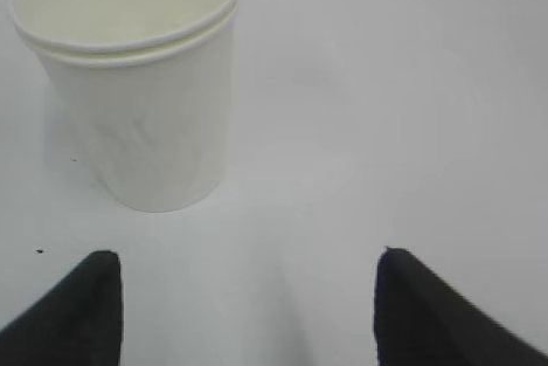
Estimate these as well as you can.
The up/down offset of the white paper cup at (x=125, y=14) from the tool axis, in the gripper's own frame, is 39 mm up.
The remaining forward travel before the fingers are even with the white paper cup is 125 mm.
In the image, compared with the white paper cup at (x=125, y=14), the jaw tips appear lower.
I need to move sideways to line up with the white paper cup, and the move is 47 mm left.
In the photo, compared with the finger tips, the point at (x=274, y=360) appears lower.
